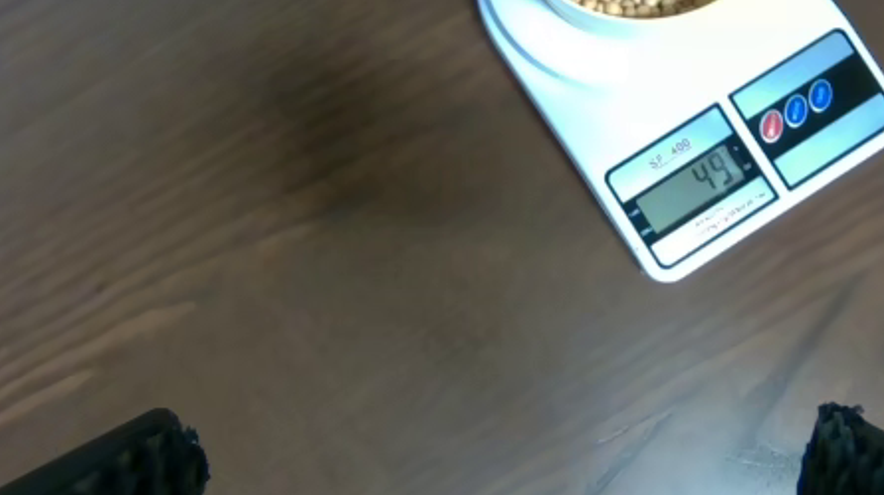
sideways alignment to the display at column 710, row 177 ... Right by 99 mm
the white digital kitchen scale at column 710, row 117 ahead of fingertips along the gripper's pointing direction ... 233 mm
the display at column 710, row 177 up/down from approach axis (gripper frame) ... Down by 43 mm
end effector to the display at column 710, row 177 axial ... 220 mm
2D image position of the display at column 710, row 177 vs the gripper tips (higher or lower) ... Higher
